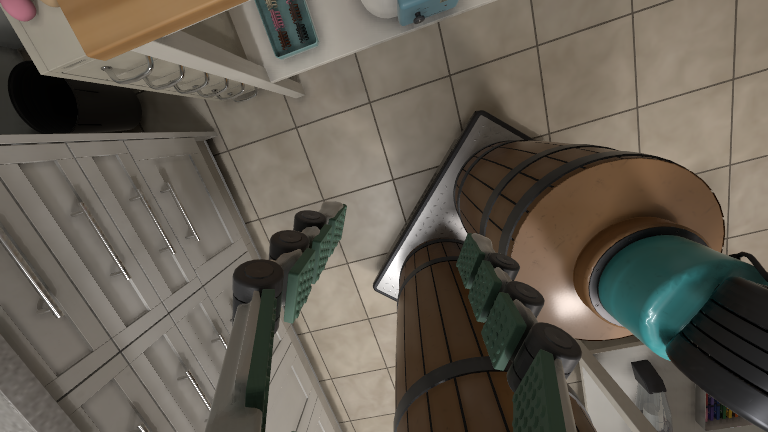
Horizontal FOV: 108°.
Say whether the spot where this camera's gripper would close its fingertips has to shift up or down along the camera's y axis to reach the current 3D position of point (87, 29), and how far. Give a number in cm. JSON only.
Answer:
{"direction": "up", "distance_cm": 27.4}

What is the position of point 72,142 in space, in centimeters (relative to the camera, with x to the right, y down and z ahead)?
(-76.3, -18.0, 68.5)

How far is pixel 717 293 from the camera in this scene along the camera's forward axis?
0.34 m

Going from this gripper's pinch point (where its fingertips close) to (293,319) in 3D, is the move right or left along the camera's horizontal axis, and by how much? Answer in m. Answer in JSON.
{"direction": "left", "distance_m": 0.042}

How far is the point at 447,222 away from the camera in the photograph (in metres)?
1.10

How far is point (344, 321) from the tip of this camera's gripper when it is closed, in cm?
143.6

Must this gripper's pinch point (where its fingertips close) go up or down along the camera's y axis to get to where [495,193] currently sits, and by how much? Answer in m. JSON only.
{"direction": "up", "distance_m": 0.067}

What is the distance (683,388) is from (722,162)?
2.972ft

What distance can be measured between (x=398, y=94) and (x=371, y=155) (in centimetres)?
26.6

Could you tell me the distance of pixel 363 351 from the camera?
4.967 feet

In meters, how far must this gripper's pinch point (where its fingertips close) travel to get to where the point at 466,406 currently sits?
0.43

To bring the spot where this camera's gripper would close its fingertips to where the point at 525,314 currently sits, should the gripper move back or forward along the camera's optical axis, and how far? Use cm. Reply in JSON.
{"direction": "back", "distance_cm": 4.8}

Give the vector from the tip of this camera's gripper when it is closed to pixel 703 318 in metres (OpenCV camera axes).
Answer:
(0.372, 0.105, 0.186)

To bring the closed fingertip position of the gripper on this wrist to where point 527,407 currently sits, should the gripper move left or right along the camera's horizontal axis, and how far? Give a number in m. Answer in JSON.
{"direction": "right", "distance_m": 0.030}

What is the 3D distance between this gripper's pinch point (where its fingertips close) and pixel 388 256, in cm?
107.7

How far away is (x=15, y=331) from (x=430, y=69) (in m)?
1.29

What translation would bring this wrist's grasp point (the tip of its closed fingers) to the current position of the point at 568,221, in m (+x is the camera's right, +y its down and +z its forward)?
(0.311, -0.008, 0.337)

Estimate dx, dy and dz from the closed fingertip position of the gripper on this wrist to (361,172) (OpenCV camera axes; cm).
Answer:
(-10.8, -20.8, 107.7)

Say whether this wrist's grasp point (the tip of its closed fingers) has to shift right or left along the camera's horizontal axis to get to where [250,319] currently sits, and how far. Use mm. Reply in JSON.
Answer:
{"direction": "left", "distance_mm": 44}

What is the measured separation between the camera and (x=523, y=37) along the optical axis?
103.9 cm
